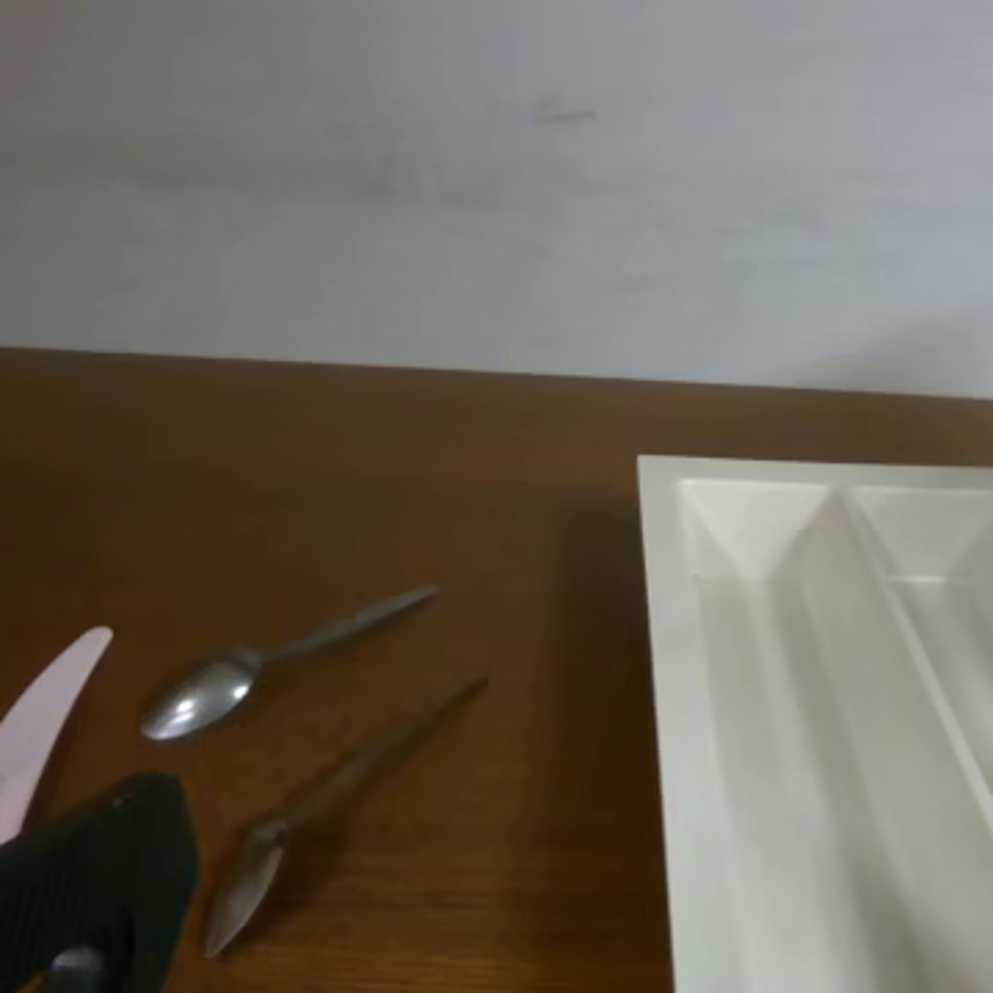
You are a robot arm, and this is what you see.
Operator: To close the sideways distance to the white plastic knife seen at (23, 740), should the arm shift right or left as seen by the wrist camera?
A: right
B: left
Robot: B
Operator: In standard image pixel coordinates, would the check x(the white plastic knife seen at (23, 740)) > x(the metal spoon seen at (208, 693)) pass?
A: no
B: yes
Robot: A
